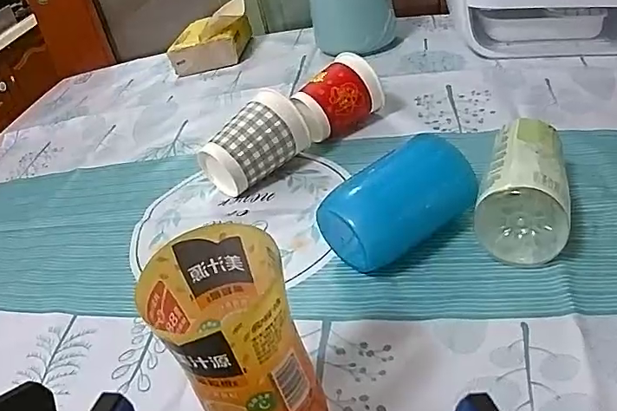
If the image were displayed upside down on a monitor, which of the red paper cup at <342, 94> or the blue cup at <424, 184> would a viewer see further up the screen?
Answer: the blue cup
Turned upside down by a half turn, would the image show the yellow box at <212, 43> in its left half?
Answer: no
